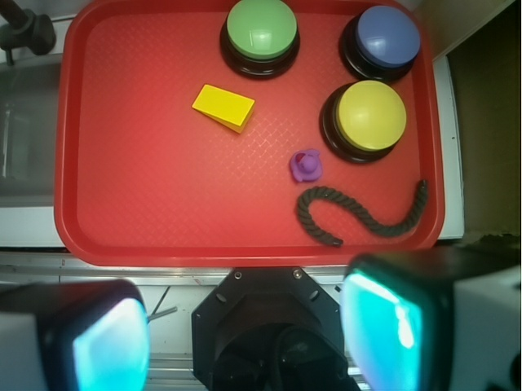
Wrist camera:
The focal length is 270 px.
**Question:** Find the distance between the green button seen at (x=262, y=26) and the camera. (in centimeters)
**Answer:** About 25.9 centimeters.

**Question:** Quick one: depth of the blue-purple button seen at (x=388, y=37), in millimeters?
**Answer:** I'd estimate 254 millimeters.

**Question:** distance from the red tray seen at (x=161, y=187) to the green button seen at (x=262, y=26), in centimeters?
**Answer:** The distance is about 19.2 centimeters.

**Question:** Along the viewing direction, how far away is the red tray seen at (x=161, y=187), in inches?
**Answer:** The red tray seen at (x=161, y=187) sits about 11.2 inches away.

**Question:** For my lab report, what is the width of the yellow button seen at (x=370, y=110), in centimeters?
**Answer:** I'd estimate 6.6 centimeters.

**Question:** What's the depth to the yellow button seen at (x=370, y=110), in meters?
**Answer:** I'd estimate 0.248 meters.

